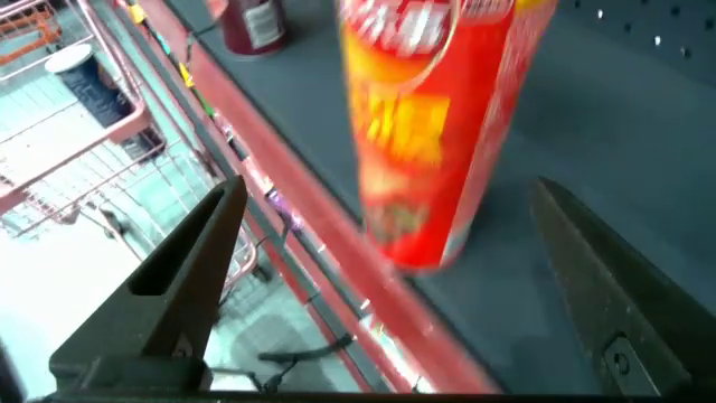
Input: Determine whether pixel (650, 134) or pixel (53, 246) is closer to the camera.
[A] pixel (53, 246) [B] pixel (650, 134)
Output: [B]
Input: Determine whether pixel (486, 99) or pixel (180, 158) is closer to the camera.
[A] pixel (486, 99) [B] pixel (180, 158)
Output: [A]
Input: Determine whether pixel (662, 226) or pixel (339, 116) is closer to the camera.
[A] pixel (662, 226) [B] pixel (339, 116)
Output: [A]
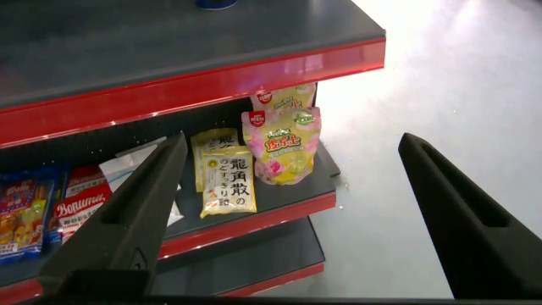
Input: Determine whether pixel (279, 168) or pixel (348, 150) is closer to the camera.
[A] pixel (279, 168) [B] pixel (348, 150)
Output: [A]
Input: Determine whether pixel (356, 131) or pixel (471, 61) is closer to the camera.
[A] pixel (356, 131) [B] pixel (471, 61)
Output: [A]
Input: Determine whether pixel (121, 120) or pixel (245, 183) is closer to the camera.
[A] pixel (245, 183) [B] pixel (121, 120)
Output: [B]
